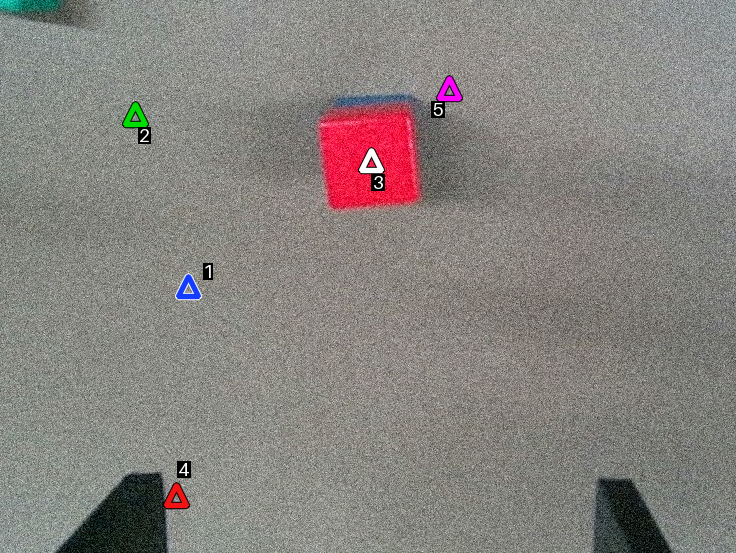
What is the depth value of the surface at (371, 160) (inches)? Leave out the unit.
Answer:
15.5
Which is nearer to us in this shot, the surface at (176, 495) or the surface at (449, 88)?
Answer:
surface at (449, 88)
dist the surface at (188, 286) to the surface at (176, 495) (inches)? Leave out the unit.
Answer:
6.9
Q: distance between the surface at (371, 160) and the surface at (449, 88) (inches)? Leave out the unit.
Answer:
4.2
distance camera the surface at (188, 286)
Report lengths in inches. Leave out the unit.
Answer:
20.7
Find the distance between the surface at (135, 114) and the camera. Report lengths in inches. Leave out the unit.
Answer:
19.1
